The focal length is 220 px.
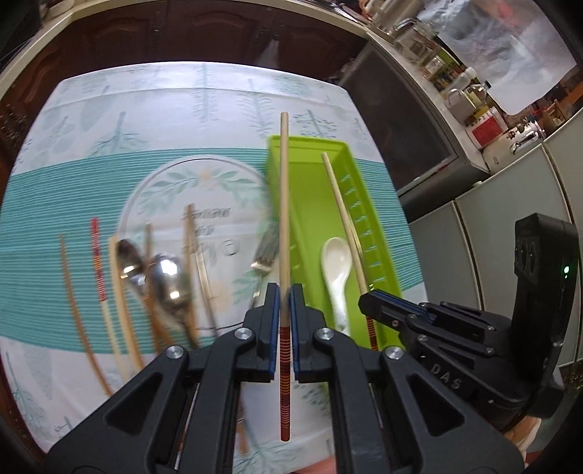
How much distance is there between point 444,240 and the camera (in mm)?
523

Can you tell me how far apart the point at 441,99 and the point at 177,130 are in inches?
31.61

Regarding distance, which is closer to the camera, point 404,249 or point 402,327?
point 402,327

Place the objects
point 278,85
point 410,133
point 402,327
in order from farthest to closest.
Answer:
point 410,133
point 278,85
point 402,327

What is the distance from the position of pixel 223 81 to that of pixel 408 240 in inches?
16.57

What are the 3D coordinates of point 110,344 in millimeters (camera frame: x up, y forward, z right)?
(-113, 147, -170)

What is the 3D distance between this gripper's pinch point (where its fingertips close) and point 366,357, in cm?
7.0

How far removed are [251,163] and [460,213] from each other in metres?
0.563

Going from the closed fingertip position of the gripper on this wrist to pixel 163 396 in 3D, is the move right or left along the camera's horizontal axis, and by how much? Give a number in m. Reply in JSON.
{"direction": "left", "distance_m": 0.035}

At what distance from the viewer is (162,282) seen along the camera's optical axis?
0.183 m

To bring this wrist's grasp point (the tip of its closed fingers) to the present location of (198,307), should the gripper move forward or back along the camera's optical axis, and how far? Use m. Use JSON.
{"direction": "forward", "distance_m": 0.066}

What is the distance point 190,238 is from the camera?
8.55 inches

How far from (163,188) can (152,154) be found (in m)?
0.054

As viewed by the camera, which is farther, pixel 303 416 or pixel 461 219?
pixel 461 219

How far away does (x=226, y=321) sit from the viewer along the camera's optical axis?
202 mm

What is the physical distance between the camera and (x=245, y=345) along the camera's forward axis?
0.242 ft

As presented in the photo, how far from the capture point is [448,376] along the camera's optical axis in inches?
2.57

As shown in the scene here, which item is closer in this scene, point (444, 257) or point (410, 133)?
point (444, 257)

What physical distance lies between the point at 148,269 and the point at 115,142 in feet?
0.594

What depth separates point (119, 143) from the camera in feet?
0.713

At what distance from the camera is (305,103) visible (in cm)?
37.2

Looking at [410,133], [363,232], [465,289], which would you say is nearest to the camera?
[363,232]

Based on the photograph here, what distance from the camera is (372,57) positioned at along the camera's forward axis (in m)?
0.614

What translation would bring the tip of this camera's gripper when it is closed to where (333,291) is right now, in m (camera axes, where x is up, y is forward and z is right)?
(-0.032, 0.102, 0.053)

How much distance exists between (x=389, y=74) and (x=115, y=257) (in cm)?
87.1

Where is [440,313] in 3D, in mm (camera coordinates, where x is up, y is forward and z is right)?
(-65, 133, 119)

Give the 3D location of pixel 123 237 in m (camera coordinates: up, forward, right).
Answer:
(-0.009, 0.189, -0.168)
